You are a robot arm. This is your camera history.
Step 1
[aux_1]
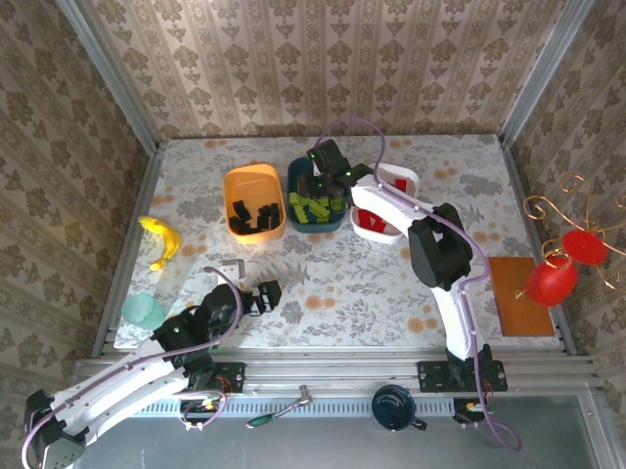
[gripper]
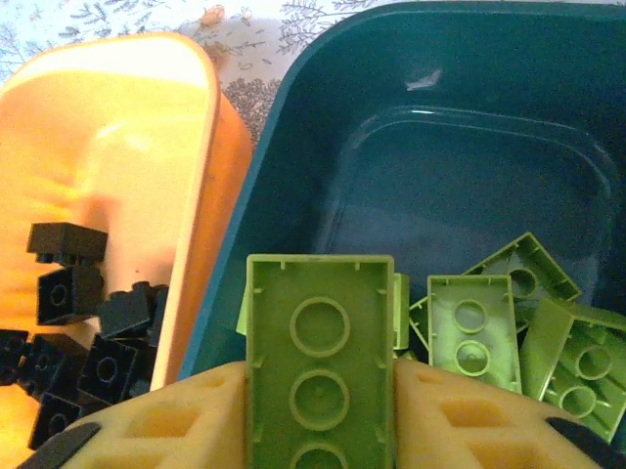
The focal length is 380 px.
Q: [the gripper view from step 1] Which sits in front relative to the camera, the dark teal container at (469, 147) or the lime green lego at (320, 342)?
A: lime green lego
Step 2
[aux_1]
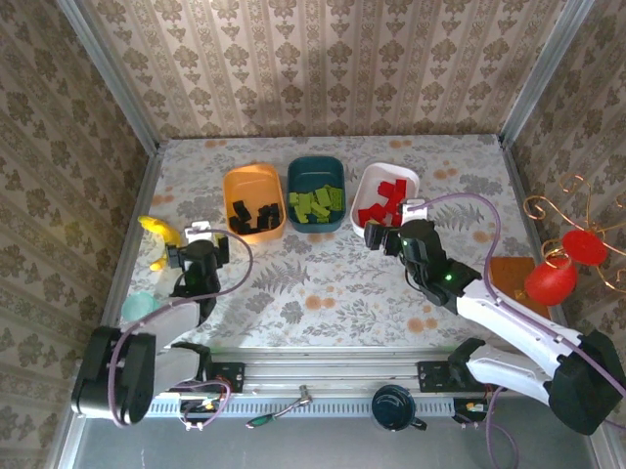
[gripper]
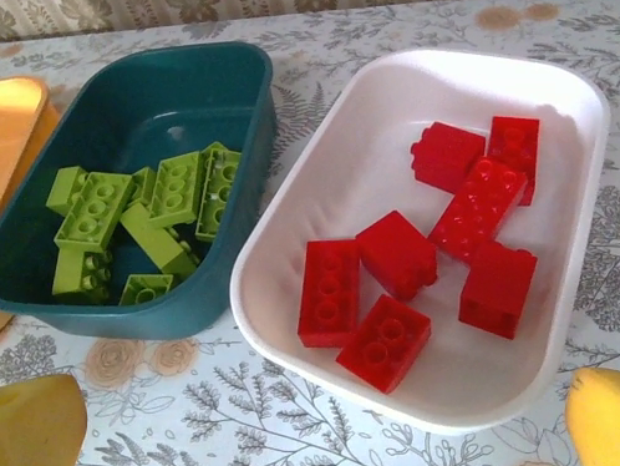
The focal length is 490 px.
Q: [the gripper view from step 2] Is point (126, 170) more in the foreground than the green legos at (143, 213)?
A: No.
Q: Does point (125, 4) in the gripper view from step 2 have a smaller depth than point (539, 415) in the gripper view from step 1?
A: No.
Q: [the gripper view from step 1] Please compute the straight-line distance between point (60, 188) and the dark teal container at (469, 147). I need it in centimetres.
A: 27.0
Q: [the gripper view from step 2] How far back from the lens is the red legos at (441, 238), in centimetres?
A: 29.5
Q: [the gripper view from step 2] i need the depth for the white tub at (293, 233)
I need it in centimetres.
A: 30.2
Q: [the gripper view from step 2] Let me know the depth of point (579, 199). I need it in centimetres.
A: 25.0
